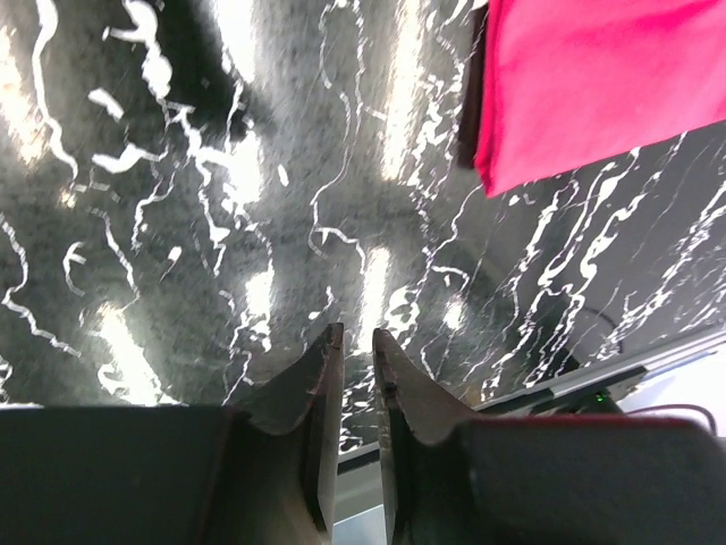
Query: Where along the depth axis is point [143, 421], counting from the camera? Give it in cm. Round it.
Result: 3 cm
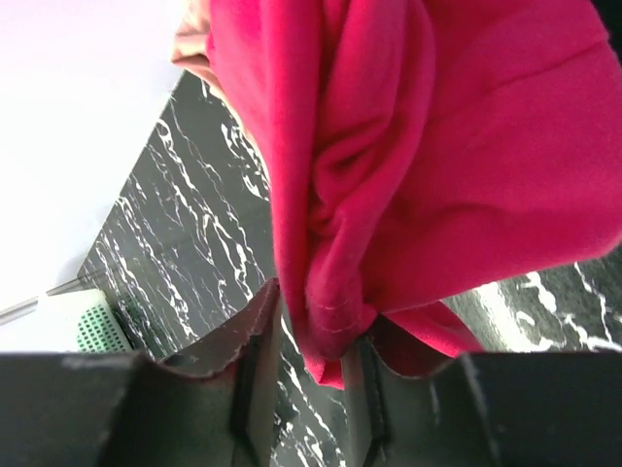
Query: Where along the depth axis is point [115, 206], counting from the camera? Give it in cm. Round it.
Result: 63 cm
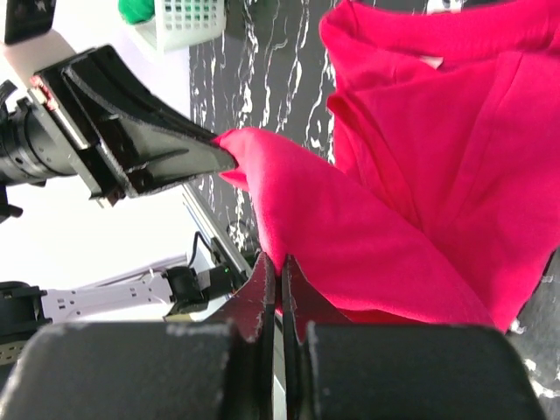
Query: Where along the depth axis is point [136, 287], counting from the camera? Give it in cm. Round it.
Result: 58 cm
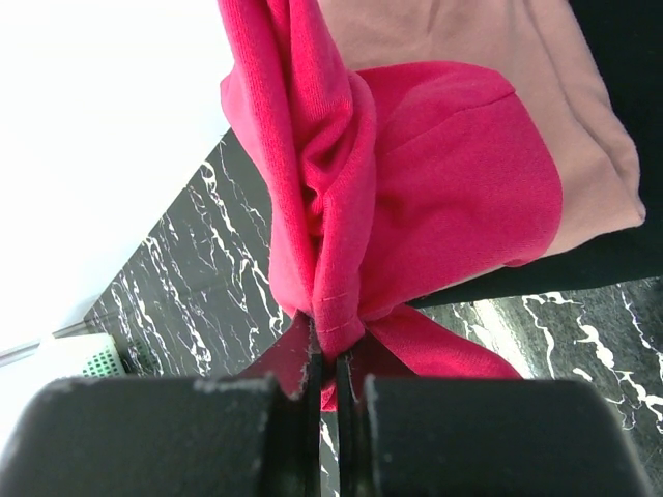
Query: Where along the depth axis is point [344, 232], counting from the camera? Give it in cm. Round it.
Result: 10 cm
